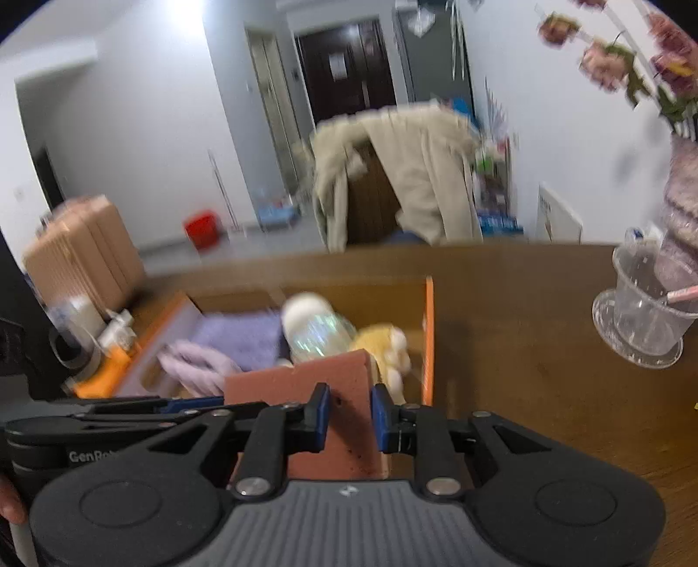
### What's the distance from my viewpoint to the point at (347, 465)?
13.5cm

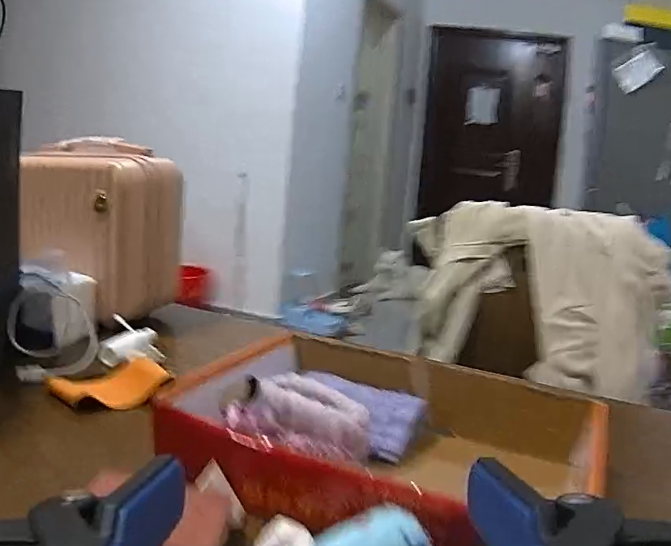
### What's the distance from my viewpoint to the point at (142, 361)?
62.5cm

